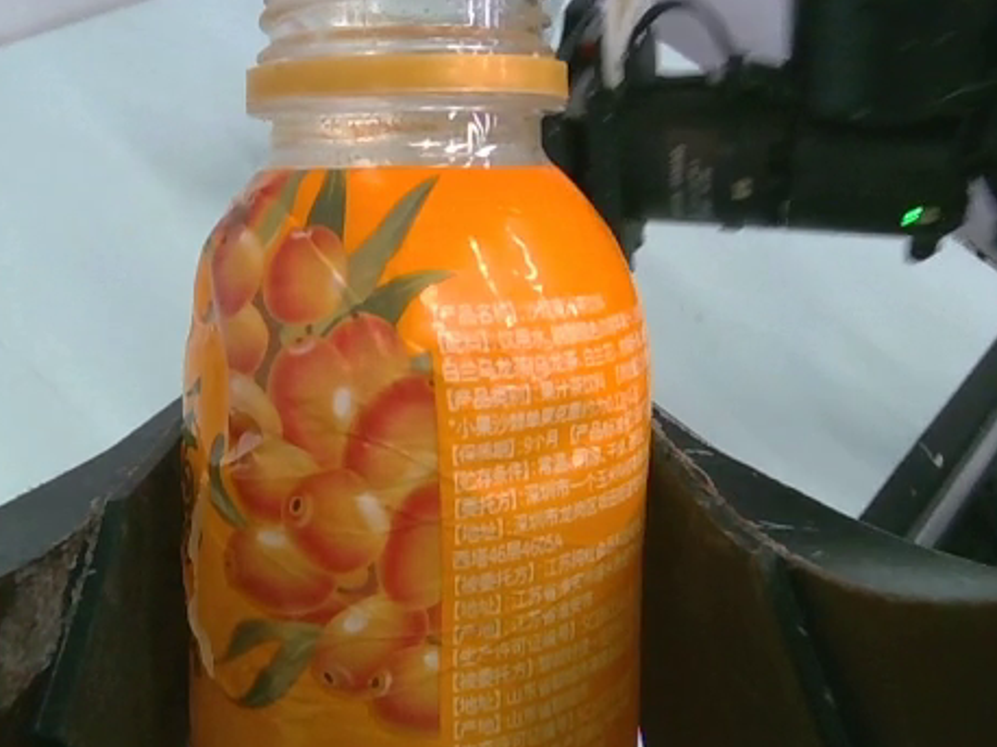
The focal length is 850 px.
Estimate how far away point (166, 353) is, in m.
0.540
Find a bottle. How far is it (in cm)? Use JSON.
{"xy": [416, 369], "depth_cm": 9.0}
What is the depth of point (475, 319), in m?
0.092
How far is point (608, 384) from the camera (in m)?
0.100
